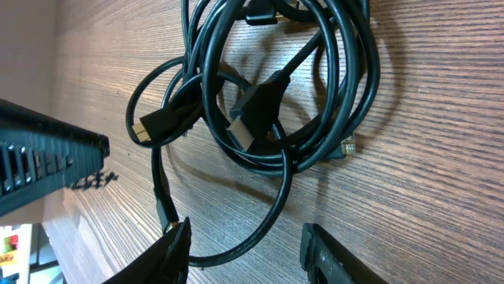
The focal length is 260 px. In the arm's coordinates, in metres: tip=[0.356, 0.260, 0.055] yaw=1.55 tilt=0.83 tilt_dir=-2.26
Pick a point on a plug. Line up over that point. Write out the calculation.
Plug: pixel (254, 111)
Where the gripper would land: (325, 207)
Error right in the image ≈ -0.015 m
Error up in the image ≈ 0.051 m
Image right, in the arm's axes = (cos(yaw), sin(yaw)) = (cos(1.55), sin(1.55)) = (0.021, 1.000)
Image up, in the arm's axes = (-sin(yaw), cos(yaw)) = (-1.000, 0.021)
Move = error right · image right + error up · image up = -0.015 · (0.021, 1.000) + 0.051 · (-1.000, 0.021) = (-0.051, -0.014) m
Target = tip + move = (0.356, 0.260) + (-0.051, -0.014) = (0.305, 0.246) m
Distance to move = √((-0.051)² + (-0.014)²) = 0.053 m
Lined up before the move (within 0.02 m)? 0.053 ≥ 0.02, so no
